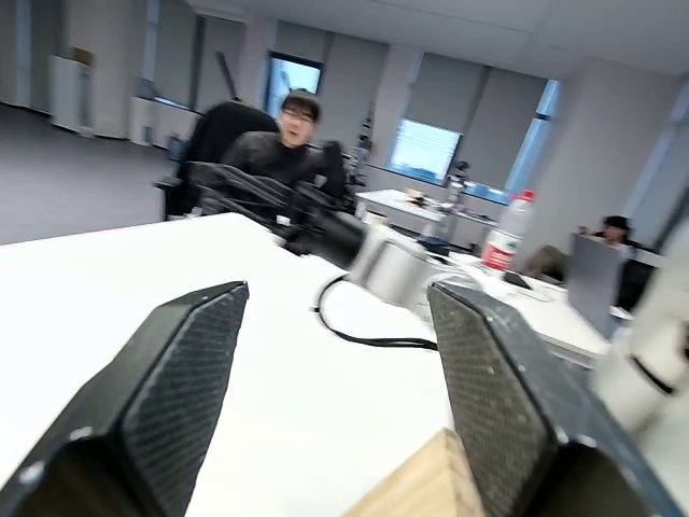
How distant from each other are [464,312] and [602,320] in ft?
3.22

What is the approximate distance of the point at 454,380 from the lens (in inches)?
3.17

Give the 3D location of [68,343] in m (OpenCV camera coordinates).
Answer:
(-0.286, 0.070, 0.338)

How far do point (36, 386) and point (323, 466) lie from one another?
262 millimetres

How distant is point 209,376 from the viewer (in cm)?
7.5

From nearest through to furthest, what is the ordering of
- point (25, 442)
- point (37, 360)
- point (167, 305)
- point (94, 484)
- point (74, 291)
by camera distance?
1. point (94, 484)
2. point (167, 305)
3. point (25, 442)
4. point (37, 360)
5. point (74, 291)

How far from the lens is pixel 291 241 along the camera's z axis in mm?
267

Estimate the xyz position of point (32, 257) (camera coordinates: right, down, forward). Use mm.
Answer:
(-429, -24, 447)

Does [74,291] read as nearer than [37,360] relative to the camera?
No

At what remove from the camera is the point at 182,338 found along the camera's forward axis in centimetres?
6.4

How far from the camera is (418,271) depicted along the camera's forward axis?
23.5 cm

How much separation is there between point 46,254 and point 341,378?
0.46m

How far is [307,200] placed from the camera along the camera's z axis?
10.45 inches

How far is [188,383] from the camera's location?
6.6 cm

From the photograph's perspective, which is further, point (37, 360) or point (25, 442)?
point (37, 360)

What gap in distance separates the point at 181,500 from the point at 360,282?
203 mm

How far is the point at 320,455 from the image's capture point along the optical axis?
301 mm

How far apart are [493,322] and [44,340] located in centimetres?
43.2

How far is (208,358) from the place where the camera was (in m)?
0.07

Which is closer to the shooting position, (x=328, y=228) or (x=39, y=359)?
(x=328, y=228)

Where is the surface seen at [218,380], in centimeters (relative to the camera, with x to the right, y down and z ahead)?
(-3.1, 2.6, 8.0)

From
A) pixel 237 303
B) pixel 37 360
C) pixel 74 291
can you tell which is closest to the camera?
pixel 237 303
